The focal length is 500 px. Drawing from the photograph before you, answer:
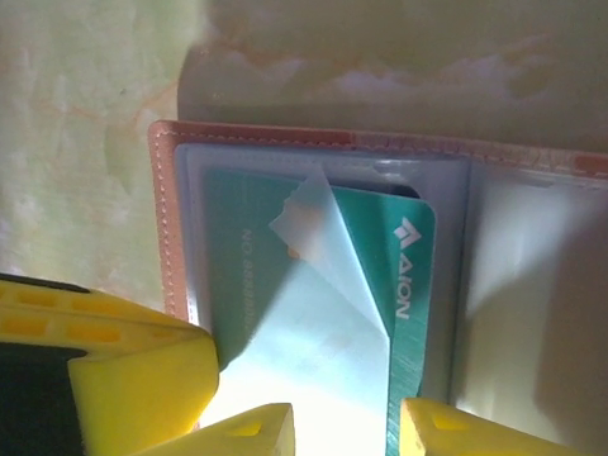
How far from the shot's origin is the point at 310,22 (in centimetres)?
10.2

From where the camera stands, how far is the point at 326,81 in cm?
10.3

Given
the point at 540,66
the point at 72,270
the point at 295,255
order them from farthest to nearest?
the point at 72,270
the point at 295,255
the point at 540,66

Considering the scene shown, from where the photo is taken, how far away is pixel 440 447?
0.069m

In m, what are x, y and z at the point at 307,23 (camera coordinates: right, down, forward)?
(0.001, -0.042, 0.102)

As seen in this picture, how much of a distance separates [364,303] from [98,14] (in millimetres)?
110

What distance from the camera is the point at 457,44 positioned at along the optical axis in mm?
86

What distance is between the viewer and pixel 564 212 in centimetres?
8.0

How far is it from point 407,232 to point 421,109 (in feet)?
0.083

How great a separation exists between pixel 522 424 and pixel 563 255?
36 millimetres

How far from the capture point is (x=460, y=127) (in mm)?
89

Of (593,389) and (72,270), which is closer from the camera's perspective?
(593,389)

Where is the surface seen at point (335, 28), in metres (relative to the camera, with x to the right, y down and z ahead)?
(0.006, -0.040, 0.099)

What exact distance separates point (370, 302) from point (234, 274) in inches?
1.38

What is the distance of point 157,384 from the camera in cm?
10.0

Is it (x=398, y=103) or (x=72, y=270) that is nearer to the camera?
(x=398, y=103)

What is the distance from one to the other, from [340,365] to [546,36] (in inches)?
2.79

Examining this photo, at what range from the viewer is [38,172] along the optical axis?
176 millimetres

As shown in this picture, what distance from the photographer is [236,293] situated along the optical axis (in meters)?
0.113

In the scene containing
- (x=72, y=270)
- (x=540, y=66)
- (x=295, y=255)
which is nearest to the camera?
(x=540, y=66)

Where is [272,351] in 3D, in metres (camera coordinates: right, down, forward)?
(-0.007, 0.027, 0.110)

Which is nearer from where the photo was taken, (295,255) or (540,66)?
(540,66)
